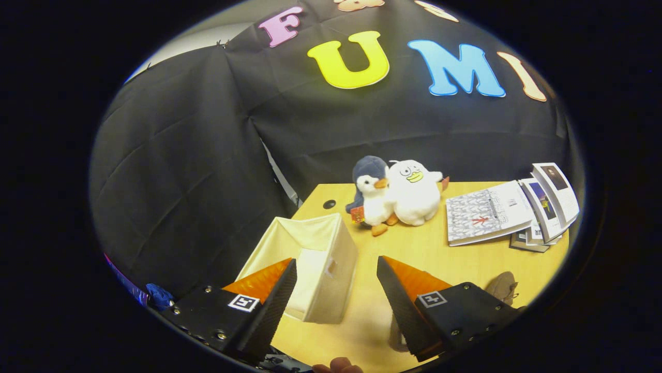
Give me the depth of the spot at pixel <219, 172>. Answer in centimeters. approx. 75.3 centimeters
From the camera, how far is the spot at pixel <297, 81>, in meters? approx. 0.606 meters
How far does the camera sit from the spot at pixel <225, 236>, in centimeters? approx. 77.0 centimeters
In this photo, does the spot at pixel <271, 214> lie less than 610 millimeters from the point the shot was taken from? no
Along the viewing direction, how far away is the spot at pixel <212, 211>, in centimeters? approx. 71.9 centimeters
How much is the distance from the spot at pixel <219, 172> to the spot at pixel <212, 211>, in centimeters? approx. 23.8 centimeters
